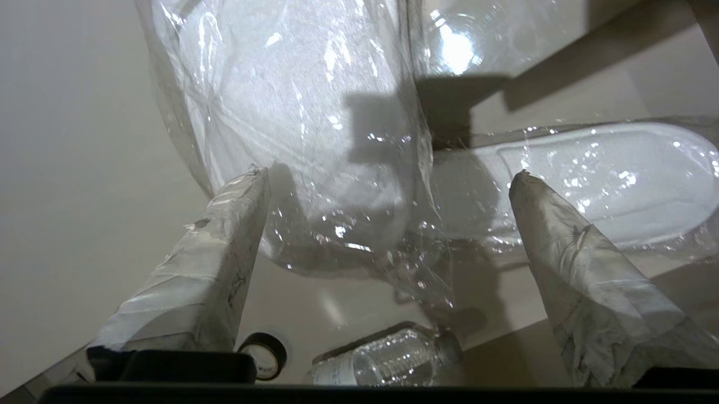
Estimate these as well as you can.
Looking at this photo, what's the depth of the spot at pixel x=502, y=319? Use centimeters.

40.4 centimeters

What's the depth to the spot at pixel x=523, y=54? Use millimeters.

321 millimeters

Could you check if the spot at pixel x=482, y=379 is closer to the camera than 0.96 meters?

yes

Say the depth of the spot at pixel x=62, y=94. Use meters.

0.350 meters

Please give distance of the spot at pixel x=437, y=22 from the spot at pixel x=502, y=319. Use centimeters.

31.5 centimeters

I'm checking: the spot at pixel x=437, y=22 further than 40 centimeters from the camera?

no

